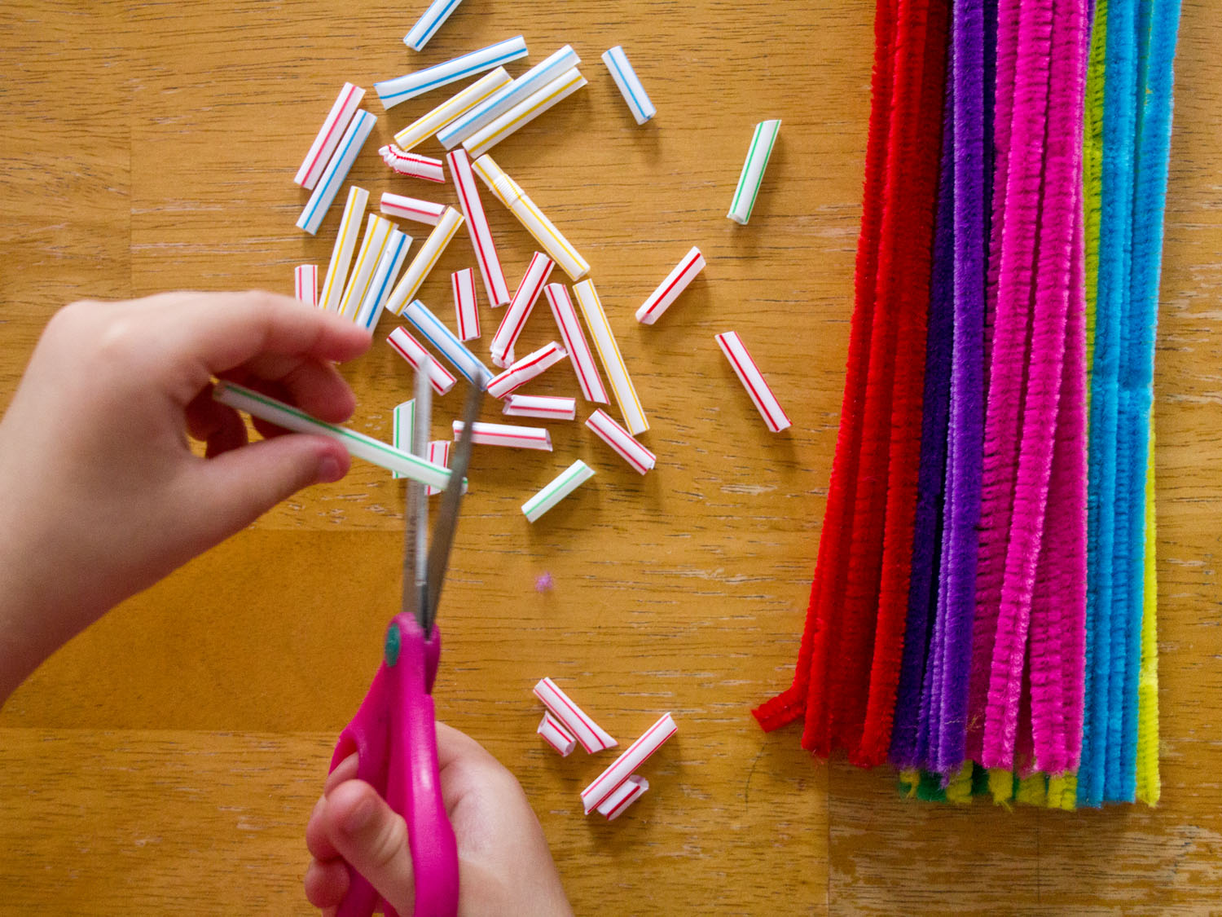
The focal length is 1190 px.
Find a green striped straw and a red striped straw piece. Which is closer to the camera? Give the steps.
Green striped straw: at (330, 430), depth ≈ 26.2 cm
Red striped straw piece: at (478, 227), depth ≈ 32.8 cm
Comparison: 26.2 < 32.8
Closer to the camera: green striped straw
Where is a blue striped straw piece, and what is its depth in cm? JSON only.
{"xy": [449, 71], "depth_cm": 32.7}
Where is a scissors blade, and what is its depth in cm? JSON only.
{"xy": [450, 508], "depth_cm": 26.2}
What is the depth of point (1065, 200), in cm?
30.2
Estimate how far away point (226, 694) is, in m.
0.334
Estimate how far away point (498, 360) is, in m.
0.329
